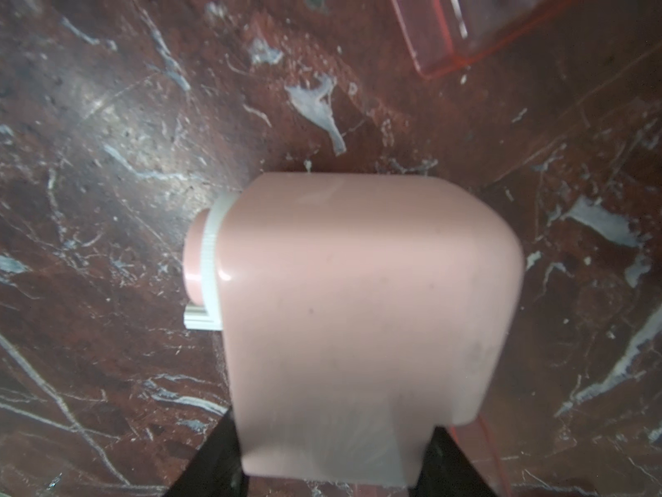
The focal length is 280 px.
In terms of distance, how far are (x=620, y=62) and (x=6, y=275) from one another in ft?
0.782

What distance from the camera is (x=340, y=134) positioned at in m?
0.094

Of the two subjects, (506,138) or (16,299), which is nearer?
(506,138)

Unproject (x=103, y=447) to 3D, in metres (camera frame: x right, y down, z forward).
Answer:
(-0.134, 0.109, 0.163)

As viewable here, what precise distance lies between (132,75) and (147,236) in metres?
0.053

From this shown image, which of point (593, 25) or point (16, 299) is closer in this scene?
point (593, 25)

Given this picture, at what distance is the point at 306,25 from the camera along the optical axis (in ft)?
0.269

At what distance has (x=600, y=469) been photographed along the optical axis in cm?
16.9

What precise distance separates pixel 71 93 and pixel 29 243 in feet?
0.205

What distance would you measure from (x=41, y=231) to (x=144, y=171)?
52 mm

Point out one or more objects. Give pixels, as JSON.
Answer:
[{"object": "small pink pencil sharpener", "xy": [366, 310]}]

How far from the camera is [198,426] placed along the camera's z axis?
155 mm

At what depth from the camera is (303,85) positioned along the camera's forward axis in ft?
0.290

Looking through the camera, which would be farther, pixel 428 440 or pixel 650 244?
pixel 650 244

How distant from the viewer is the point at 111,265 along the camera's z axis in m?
0.115

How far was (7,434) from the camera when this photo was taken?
159 mm

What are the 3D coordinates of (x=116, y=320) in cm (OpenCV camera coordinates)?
(-9.8, 3.1, 12.6)

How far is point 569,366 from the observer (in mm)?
136
